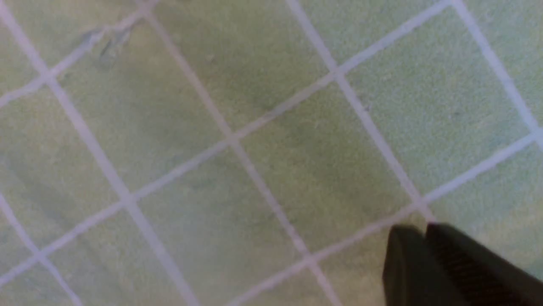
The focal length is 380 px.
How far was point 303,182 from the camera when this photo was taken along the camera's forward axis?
11.7 centimetres

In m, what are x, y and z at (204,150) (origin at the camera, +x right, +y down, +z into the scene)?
(-0.023, -0.003, 0.120)

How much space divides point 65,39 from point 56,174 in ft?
0.142

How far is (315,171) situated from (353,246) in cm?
2.6

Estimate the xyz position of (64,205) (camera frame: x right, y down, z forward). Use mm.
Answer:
(-71, 15, 129)

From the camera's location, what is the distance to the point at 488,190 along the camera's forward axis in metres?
0.111

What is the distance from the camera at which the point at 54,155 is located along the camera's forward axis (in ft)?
0.415

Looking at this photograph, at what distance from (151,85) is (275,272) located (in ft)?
0.231

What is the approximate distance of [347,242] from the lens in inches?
4.66

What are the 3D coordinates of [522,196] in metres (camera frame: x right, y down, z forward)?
(0.069, 0.011, 0.110)

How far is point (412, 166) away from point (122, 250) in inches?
3.80

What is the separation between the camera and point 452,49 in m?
0.107

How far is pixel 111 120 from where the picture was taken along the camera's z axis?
123 millimetres

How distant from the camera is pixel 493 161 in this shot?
0.110 m

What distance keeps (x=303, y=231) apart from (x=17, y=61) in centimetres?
10.6

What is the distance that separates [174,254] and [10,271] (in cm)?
6.1

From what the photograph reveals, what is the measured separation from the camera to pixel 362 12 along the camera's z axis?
109 mm

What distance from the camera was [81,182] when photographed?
0.415 feet
